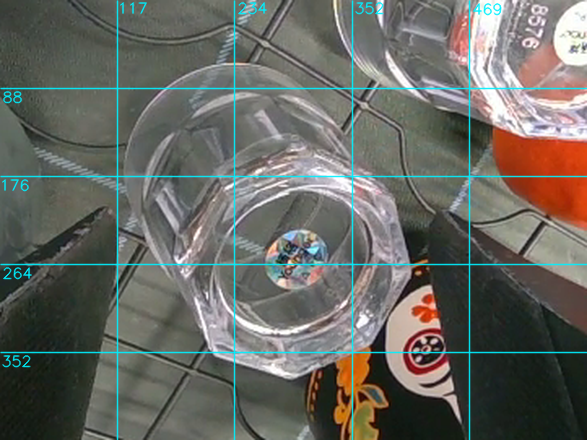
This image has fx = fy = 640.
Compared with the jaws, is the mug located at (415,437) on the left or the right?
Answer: right
